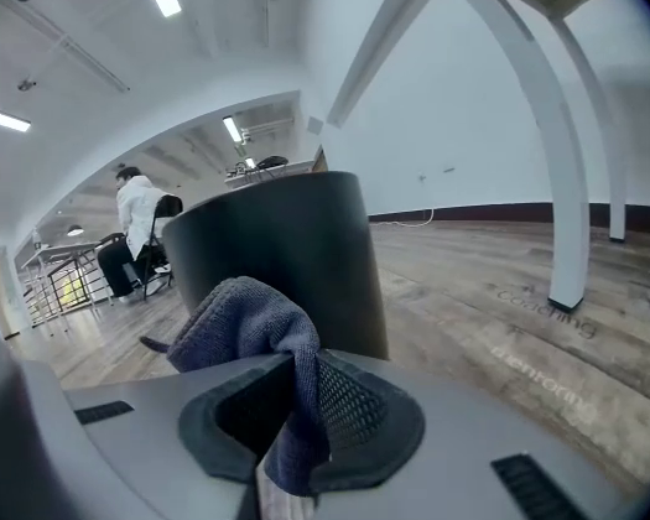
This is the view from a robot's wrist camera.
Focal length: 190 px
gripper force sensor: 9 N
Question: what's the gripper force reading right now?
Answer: The gripper force reads 9 N.

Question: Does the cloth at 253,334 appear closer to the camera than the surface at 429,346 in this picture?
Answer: yes

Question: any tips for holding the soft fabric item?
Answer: Keep a firm grip on a bunched part of it so it doesn't slip or trail.

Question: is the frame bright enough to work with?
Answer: yes, well lit indoors

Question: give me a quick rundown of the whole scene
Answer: A gripper is holding a dark blue-grey knitted cloth in front of a large dark cylindrical container on a wood-look floor. Someone in a white jacket sits on a black chair in the left background, near some tables. The room has white walls, ceiling lights and white table legs on the right.

